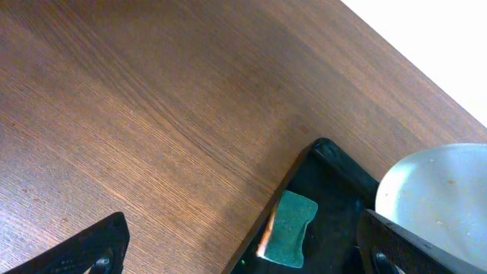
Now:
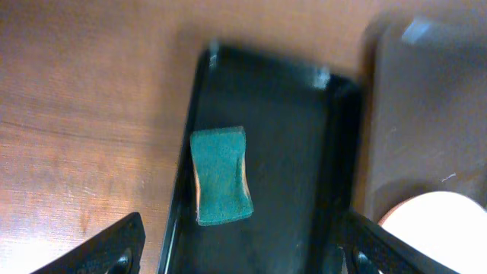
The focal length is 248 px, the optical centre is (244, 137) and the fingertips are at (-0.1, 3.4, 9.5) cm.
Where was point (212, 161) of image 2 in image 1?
[289, 216]
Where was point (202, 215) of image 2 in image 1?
[266, 252]
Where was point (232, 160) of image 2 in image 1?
[302, 222]
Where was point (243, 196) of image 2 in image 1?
[299, 252]
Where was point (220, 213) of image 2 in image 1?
[280, 256]
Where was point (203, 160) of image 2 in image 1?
[283, 212]
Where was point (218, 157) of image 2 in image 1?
[294, 214]
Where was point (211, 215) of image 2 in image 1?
[274, 256]
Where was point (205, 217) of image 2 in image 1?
[268, 254]
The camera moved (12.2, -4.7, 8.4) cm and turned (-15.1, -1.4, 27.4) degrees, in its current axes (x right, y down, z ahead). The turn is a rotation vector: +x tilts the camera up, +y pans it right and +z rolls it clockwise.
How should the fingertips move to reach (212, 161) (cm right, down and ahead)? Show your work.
In image 1: (289, 216)
Lens distortion: small
Without the rotation = (289, 216) rotated by (15.1, 1.4, -27.4) degrees = (309, 121)
Parallax in x = 309 - 212 = 97 px
Pixels from centre = 309 - 244 = 65 px
Depth = (focal length * move right - pixels from centre * move ahead) / parallax = (248 * 12.2 - 65 * 8.4) / 97 = (3025.6 - 546) / 97 = 2479.6 / 97 = 25.6 cm
Right of the camera = (x - centre x) * depth / focal length = (212 - 244) * 25.6 / 248 = -3.3 cm
Down from the camera = (y - centre y) * depth / focal length = (161 - 137) * 25.6 / 248 = 2.5 cm
From the fingertips = (right, down, depth) - fingertips = (-3.3, 2.5, 25.6) - (-0.1, 3.4, 9.5) = (-3.2, -0.9, 16.1) cm
Between the fingers? no
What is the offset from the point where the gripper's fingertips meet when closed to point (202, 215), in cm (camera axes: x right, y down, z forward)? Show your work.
In image 1: (266, 252)
Lens distortion: small
Without the rotation = (266, 252) rotated by (15.1, 1.4, -27.4) degrees = (303, 160)
Parallax in x = 303 - 202 = 101 px
Pixels from centre = 303 - 244 = 59 px
Depth = (focal length * move right - pixels from centre * move ahead) / parallax = (248 * 12.2 - 59 * 8.4) / 101 = (3025.6 - 495.6) / 101 = 2530 / 101 = 25.0 cm
Right of the camera = (x - centre x) * depth / focal length = (202 - 244) * 25.0 / 248 = -4.2 cm
Down from the camera = (y - centre y) * depth / focal length = (215 - 137) * 25.0 / 248 = 7.9 cm
From the fingertips = (right, down, depth) - fingertips = (-4.2, 7.9, 25.0) - (-0.1, 3.4, 9.5) = (-4.1, 4.5, 15.5) cm
Between the fingers? no
